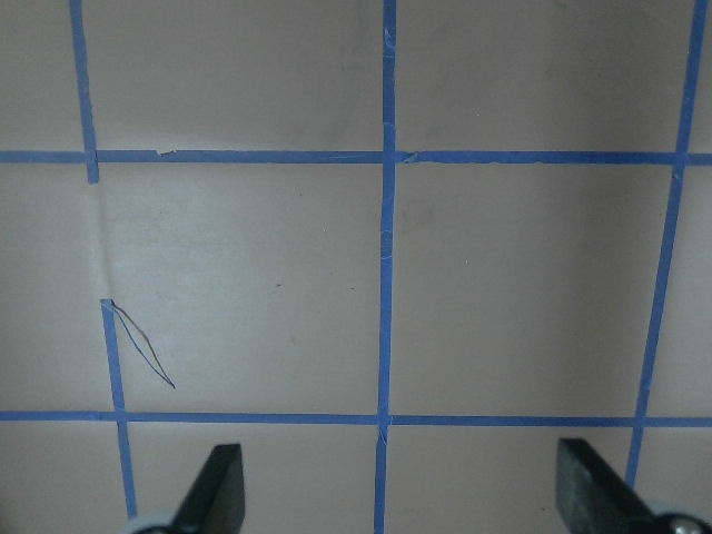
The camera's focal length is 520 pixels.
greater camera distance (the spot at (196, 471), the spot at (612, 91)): The spot at (196, 471)
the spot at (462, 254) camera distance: 44 cm
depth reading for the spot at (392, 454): 49 cm
